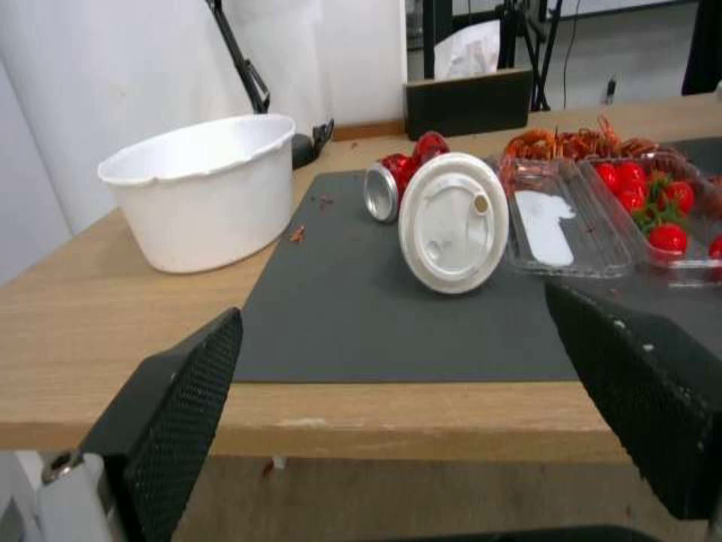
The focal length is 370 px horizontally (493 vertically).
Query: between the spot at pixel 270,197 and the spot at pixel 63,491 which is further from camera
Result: the spot at pixel 270,197
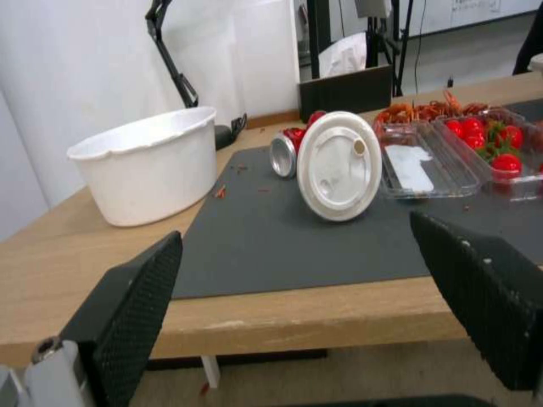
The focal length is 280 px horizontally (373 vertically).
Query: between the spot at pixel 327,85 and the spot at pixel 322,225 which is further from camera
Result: the spot at pixel 327,85
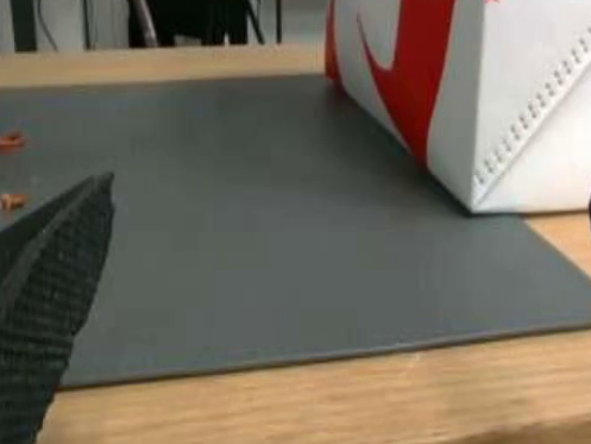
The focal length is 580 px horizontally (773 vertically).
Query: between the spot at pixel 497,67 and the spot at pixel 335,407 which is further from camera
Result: the spot at pixel 497,67
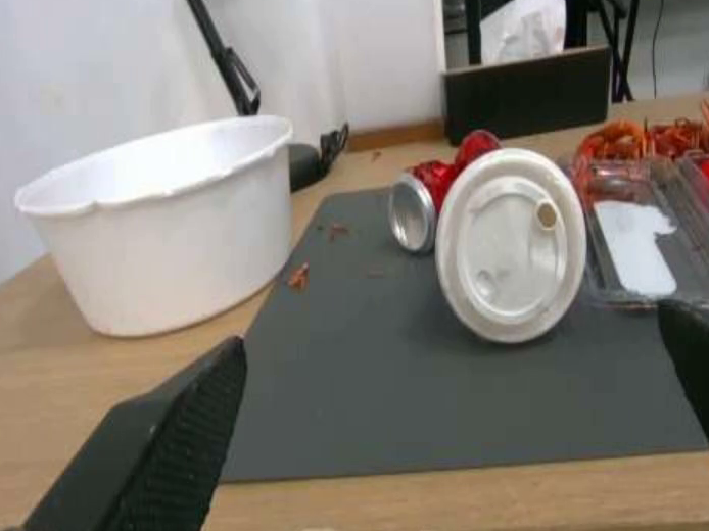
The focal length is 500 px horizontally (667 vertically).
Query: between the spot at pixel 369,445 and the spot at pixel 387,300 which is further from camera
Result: the spot at pixel 387,300
